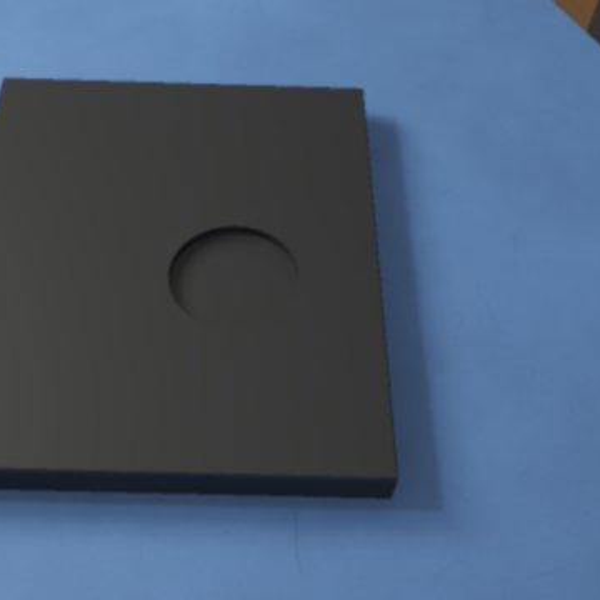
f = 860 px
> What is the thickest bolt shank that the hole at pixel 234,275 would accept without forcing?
~3.8 cm.
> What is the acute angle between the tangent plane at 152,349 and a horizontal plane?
~0 degrees.
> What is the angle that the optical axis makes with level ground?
~53 degrees.
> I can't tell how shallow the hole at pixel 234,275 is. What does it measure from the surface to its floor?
~0.3 cm.
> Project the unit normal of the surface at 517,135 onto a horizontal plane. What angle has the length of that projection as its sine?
~0 degrees.
